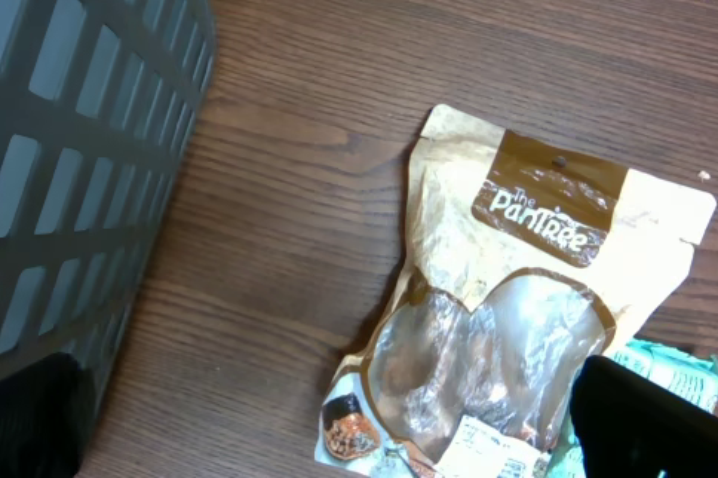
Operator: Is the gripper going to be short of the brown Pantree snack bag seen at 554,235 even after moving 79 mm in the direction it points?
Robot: Yep
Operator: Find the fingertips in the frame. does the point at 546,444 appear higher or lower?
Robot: Lower
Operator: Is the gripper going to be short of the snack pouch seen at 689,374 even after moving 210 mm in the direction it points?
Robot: Nope
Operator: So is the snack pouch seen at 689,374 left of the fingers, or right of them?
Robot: right
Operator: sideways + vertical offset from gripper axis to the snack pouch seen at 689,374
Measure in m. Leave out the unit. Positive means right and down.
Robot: (0.21, 0.12)
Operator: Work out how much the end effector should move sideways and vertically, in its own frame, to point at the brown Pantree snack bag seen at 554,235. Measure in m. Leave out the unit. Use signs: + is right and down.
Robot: (0.13, 0.05)
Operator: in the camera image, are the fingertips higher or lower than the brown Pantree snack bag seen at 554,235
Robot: Lower
